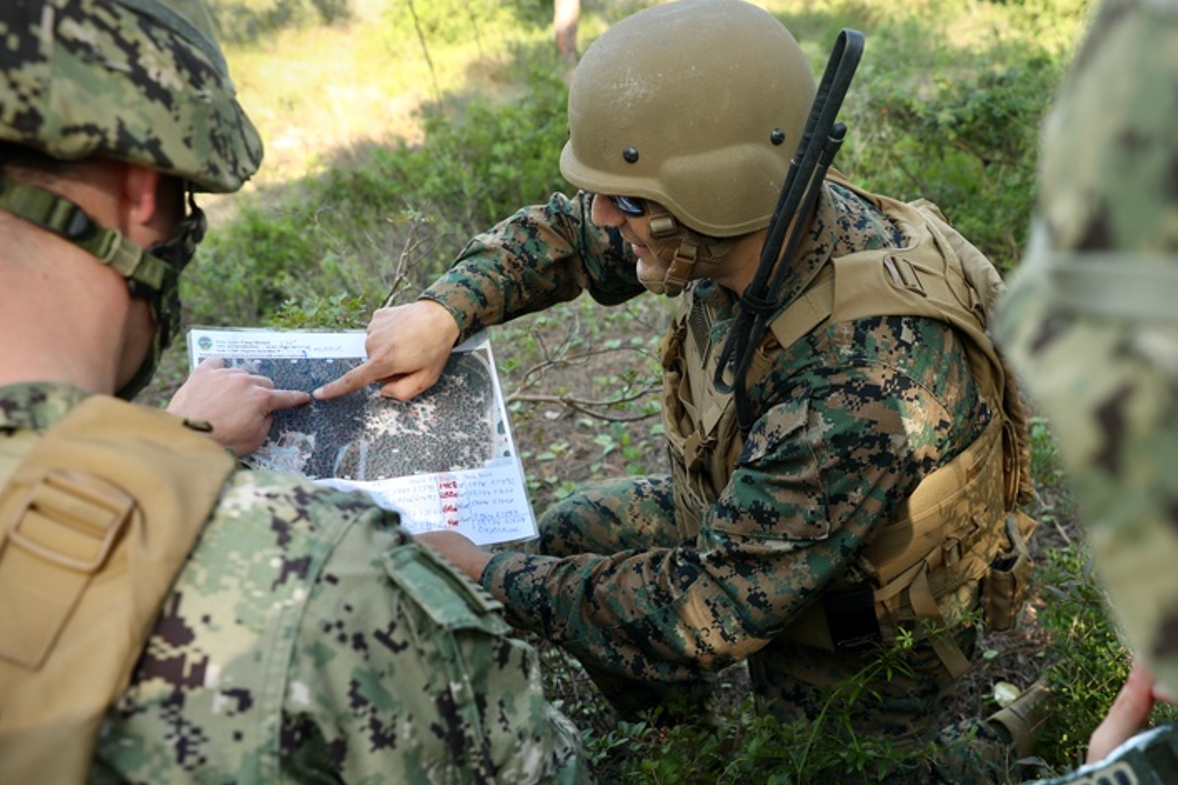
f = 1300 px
1. How long would a straight line from the soldier in tan helmet located at x=767, y=452 to the surface at x=683, y=647 be? A rough figure will do.
Around 8 inches
2. What's the distance from my viewpoint to the tan combat helmet located at x=692, y=114? A rough figure will do.
Around 49 inches
3. distance camera the soldier in tan helmet located at x=767, y=452
A rough figure will do.
Around 49 inches
4. Estimate how far the surface at x=1107, y=334 lies from the tan combat helmet located at x=692, y=114 in the physical scene. A rough figure will do.
Around 28 inches
